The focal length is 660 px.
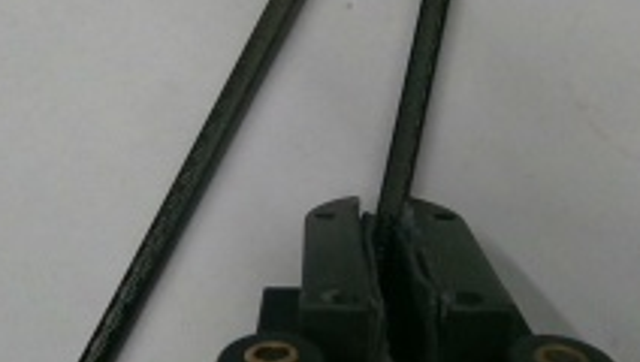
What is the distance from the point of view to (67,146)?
121mm

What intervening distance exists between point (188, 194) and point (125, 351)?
2.9 centimetres

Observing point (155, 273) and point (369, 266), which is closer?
point (369, 266)

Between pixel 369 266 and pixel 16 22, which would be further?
pixel 16 22

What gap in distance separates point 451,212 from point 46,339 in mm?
72

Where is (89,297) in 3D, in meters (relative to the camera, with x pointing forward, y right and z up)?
(0.112, -0.040, -0.020)

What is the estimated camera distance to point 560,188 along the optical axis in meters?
0.113

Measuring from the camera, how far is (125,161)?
0.119 meters

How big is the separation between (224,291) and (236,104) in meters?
0.034

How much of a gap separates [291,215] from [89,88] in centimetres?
4.6

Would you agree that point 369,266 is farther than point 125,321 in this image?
No

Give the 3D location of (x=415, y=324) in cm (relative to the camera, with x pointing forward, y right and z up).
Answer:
(8.0, 1.2, -1.8)

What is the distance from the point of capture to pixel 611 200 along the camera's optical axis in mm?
112

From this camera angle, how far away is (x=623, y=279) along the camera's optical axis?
0.354 ft

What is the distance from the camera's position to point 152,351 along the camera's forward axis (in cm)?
10.9

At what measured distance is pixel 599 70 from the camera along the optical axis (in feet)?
0.389

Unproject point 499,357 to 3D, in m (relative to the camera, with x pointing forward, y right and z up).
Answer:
(0.072, 0.020, -0.020)

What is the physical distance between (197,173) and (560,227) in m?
0.064

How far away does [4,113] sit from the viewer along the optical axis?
0.406 ft

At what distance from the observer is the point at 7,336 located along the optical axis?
0.111 meters

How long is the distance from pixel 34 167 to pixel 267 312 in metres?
0.060
